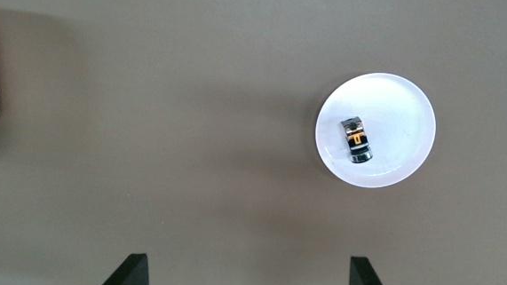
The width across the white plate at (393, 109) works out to 18.6 cm.
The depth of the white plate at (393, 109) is 53.8 cm.
